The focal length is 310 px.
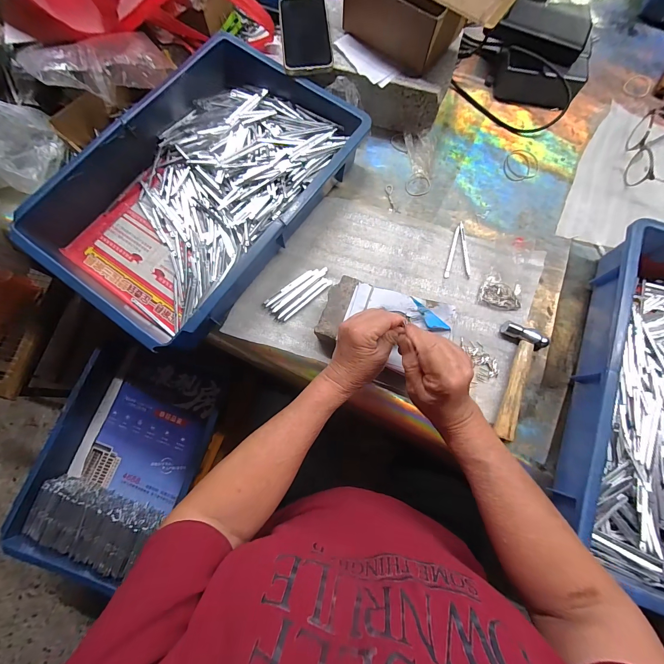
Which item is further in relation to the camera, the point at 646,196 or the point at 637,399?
the point at 646,196

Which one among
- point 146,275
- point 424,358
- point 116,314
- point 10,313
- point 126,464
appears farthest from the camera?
point 10,313

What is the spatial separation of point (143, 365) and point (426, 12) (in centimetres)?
77.8

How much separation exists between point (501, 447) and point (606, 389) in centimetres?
15.5

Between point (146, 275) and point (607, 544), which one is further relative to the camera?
point (146, 275)

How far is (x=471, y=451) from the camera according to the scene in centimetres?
30.1

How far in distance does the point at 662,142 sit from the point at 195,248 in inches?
29.98

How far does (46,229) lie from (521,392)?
73.8cm

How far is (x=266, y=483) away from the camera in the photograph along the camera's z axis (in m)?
0.299

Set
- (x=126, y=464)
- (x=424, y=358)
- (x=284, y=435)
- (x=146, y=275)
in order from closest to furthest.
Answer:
(x=424, y=358) → (x=284, y=435) → (x=146, y=275) → (x=126, y=464)

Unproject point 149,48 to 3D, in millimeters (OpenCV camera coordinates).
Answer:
(-280, -435, 463)

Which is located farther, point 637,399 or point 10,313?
point 10,313

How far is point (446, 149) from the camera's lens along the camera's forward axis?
50.1 centimetres

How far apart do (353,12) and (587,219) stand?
1.498ft

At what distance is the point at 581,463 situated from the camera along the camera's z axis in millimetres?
344

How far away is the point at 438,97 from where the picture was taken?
44.8 cm

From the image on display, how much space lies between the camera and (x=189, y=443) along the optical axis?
646 mm

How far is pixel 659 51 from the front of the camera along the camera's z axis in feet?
1.819

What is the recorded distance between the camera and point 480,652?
0.597 feet

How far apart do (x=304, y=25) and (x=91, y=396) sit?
773mm

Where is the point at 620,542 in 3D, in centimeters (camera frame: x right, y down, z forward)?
(31.7, 23.2, 34.0)

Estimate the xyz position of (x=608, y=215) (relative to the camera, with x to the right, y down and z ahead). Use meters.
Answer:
(0.424, -0.180, 0.471)

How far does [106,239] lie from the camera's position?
0.450 metres
